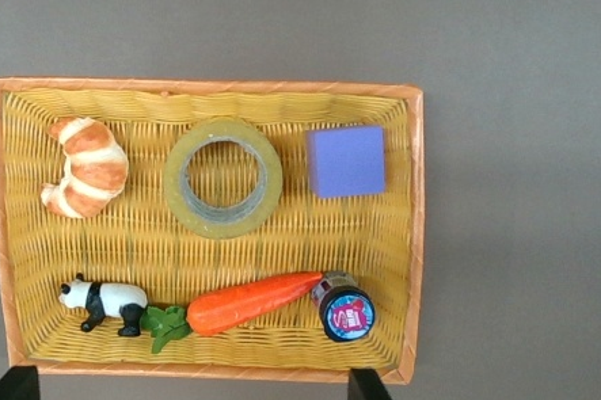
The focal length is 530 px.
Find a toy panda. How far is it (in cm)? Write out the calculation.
Location: (115, 300)
Edge pixels: (59, 297), (141, 315)
Apparent size = sqrt((141 - 59)^2 + (315 - 297)^2) = 84 px
Real size ≈ 8.9 cm
Depth = focal length * real size / apparent size = 530 * 8.9 / 84 = 56.2 cm
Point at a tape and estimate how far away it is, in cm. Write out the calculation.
Location: (202, 218)
Edge pixels: (181, 221), (265, 137)
Apparent size = sqrt((265 - 181)^2 + (221 - 137)^2) = 119 px
Real size ≈ 11.1 cm
Depth = focal length * real size / apparent size = 530 * 11.1 / 119 = 49.4 cm
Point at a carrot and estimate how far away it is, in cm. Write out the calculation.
Location: (215, 311)
Edge pixels: (187, 321), (322, 276)
Apparent size = sqrt((322 - 187)^2 + (321 - 276)^2) = 142 px
Real size ≈ 14.1 cm
Depth = focal length * real size / apparent size = 530 * 14.1 / 142 = 52.6 cm
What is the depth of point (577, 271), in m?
0.55
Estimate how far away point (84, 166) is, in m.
0.49
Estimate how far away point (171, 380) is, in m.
0.57
